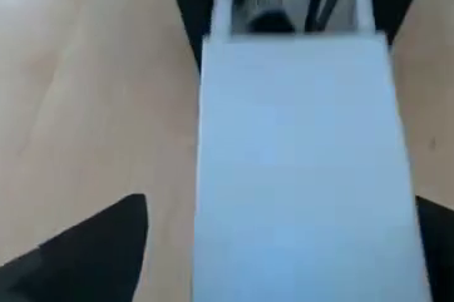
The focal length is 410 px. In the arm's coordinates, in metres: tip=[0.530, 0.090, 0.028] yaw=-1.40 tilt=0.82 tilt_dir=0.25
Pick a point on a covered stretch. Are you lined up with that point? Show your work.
Covered stretch: at (304, 201)
Going straight down, the gripper lands at: (270, 221)
Offset right in the picture ≈ 0.008 m
Offset up in the picture ≈ -0.002 m
Picture right, in the arm's axes = (cos(yaw), sin(yaw)) = (cos(-1.40), sin(-1.40)) = (0.170, -0.985)
Picture up, in the arm's axes = (-sin(yaw), cos(yaw)) = (0.985, 0.170)
Move = offset right × picture right + offset up × picture up = 0.008 × (0.170, -0.985) + (-0.002) × (0.985, 0.170) = (-0.001, -0.008) m
Goal = tip + move = (0.530, 0.090) + (-0.001, -0.008) = (0.529, 0.082) m
Length of the move = √((-0.001)² + (-0.008)²) = 0.008 m
Lined up (within 0.02 m)? 0.008 < 0.02, so yes
